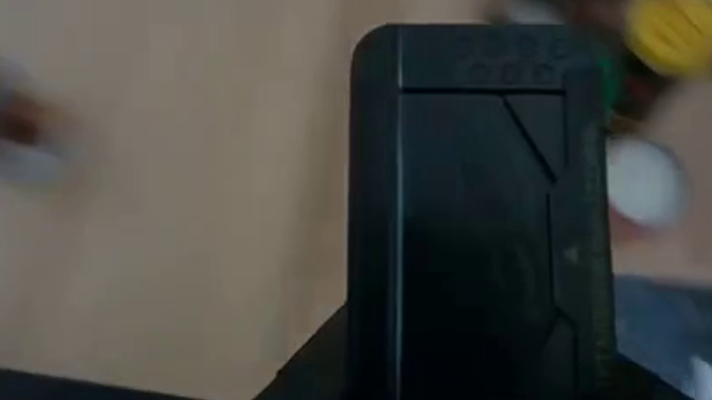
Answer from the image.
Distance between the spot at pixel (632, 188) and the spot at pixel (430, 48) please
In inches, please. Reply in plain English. The distance separating the spot at pixel (632, 188) and the spot at pixel (430, 48) is roughly 12.2 inches.
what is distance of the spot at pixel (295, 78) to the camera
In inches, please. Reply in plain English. The range from the camera to the spot at pixel (295, 78) is 9.9 inches.
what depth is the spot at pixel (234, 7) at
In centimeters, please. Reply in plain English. The spot at pixel (234, 7) lies at roughly 26.6 centimeters from the camera.
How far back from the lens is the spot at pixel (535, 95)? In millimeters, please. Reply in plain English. The spot at pixel (535, 95) sits 76 millimeters from the camera.
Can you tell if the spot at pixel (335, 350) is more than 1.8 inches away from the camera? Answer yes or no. yes
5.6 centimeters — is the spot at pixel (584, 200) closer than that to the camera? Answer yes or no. no
